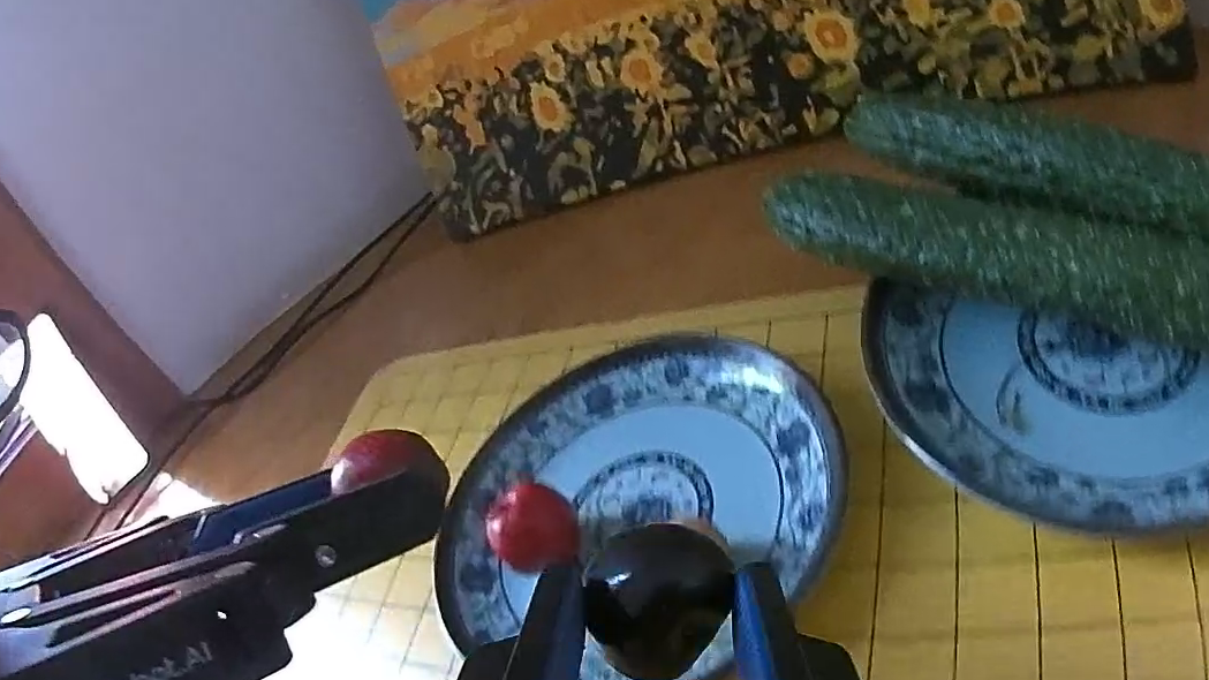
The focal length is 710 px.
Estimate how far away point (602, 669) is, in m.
0.202
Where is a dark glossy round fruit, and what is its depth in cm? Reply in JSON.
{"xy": [662, 609], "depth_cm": 11.9}
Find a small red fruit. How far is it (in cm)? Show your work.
Location: (531, 522)
Edge pixels: (486, 539), (575, 513)
Size in the image = √((575 − 486)² + (539 − 513)²) = 93 px
Real size ≈ 3.0 cm
Depth = focal length × real size / size in the image = 710 × 3.0 / 93 = 22.9 cm
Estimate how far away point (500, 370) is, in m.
0.334
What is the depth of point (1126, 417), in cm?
18.5
